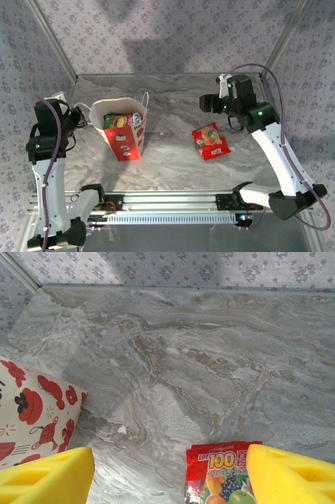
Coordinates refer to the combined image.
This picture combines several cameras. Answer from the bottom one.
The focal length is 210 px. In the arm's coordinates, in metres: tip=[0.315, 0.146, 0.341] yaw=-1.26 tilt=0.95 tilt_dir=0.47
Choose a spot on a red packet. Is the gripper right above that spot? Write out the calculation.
Red packet: pixel (220, 469)
Going straight down, the gripper lands at: (208, 477)
Error right in the image ≈ 0.020 m
Error up in the image ≈ 0.010 m
Image right, in the arm's axes = (cos(yaw), sin(yaw)) = (cos(-1.26), sin(-1.26)) = (0.306, -0.952)
Image up, in the arm's axes = (-sin(yaw), cos(yaw)) = (0.952, 0.306)
Move = error right × image right + error up × image up = 0.020 × (0.306, -0.952) + 0.010 × (0.952, 0.306) = (0.016, -0.016) m
New position = tip + move = (0.315, 0.146) + (0.016, -0.016) = (0.331, 0.130) m
Distance to move = √(0.016² + (-0.016)²) = 0.023 m
Lined up (within 0.02 m)? 0.023 ≥ 0.02, so no
